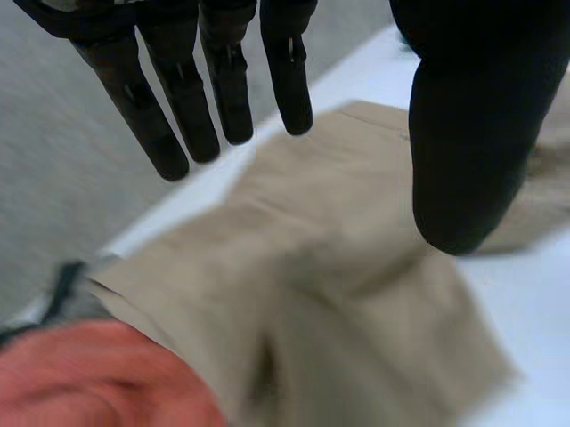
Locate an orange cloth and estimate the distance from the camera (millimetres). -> (98,382), 262 mm
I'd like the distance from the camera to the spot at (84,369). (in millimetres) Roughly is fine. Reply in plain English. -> That's 270 mm.
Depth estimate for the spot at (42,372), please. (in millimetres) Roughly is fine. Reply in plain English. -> Estimated at 268 mm.
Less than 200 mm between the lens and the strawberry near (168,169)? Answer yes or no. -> I can't find the strawberry in this picture.
